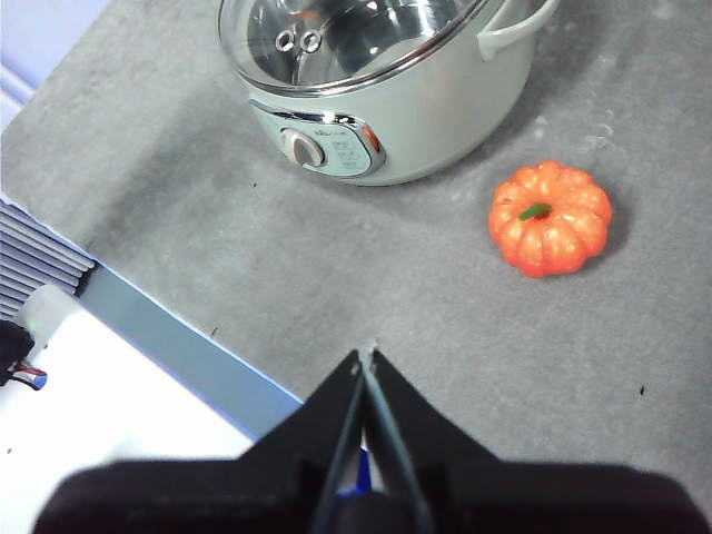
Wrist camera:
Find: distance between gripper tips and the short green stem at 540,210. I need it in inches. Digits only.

9.7

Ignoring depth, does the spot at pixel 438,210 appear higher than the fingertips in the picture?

yes

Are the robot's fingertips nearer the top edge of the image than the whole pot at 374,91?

no

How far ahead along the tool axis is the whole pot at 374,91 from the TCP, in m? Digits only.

0.245

